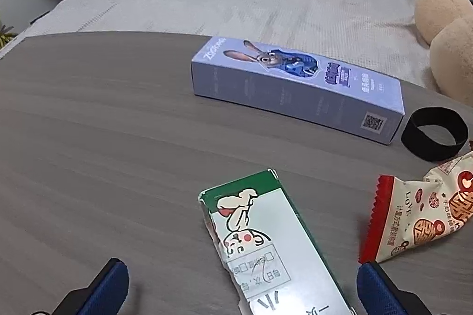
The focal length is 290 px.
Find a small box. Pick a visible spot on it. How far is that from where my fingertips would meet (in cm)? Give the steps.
Where the fingertips would meet: pixel (243, 256), depth ≈ 13.1 cm
Small box: pixel (293, 305), depth ≈ 9.9 cm
Ahead = object depth − fingertip depth = 9.9 − 13.1 = -3.2 cm
Right of the fingertips ≈ 1.9 cm
Down from the fingertips ≈ 1.2 cm
Distance = √(ahead² + right² + down²) = √((-3.2)² + 1.9² + 1.2²) = 3.9 cm
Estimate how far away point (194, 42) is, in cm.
26.0
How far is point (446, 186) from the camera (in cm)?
15.3
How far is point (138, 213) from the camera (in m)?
0.151
